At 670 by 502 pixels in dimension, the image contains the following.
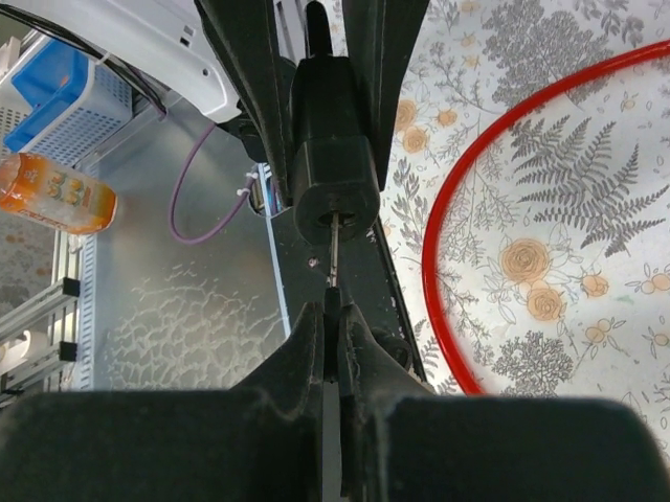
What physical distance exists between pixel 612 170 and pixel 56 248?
33.48 inches

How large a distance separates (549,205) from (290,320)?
0.279 meters

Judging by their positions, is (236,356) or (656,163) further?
(236,356)

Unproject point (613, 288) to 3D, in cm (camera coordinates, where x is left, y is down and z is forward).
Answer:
(-21.6, 2.9, 34.7)

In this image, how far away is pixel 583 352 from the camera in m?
0.344

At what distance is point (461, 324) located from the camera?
1.305 ft

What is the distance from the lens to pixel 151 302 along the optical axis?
2.031 ft

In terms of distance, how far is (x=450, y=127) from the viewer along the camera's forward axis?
1.521ft

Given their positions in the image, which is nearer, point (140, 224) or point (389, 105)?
point (389, 105)

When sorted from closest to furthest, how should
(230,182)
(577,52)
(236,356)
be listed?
1. (577,52)
2. (236,356)
3. (230,182)

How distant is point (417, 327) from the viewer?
16.43 inches

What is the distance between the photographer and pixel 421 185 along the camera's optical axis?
46.1 centimetres

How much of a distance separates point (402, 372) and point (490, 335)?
32.2cm

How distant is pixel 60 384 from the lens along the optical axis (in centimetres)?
67.1

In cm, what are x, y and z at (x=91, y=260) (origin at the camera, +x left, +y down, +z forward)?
(39.4, 1.6, 72.9)

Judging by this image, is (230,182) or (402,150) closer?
(402,150)

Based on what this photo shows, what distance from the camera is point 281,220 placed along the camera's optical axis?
1.772ft

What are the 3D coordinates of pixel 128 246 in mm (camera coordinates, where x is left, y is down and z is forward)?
(315, -7, 689)

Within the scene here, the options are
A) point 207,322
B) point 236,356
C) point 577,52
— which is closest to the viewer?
point 577,52

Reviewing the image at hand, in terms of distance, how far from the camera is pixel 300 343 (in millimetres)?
104

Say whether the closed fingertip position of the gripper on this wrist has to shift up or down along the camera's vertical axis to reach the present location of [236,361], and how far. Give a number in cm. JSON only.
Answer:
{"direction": "down", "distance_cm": 10.5}

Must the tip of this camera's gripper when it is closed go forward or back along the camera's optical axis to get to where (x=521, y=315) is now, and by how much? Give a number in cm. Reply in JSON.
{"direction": "forward", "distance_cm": 22.6}

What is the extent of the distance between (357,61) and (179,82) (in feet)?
0.935

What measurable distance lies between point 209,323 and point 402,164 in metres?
0.296

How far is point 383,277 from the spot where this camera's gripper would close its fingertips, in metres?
0.305

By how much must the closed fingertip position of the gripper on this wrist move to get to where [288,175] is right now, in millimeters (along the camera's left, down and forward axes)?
(15, -46, 4)

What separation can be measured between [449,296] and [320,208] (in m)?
0.291
